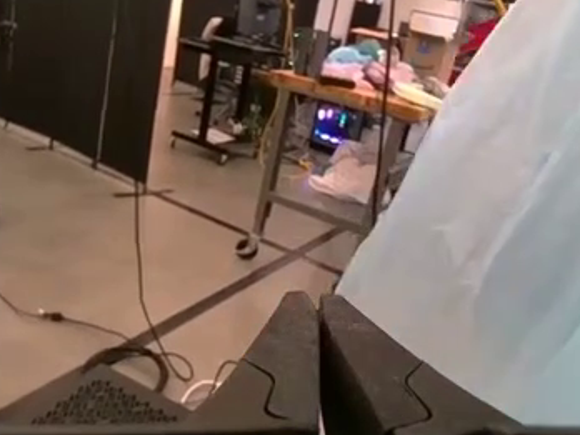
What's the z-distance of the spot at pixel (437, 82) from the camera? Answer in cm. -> 274.4 cm
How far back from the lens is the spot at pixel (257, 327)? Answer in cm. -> 236.5 cm
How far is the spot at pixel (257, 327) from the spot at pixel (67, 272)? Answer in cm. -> 92.9 cm
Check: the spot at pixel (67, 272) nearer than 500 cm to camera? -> Yes
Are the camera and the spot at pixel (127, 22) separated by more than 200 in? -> No
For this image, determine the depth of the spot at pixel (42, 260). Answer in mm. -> 2526 mm
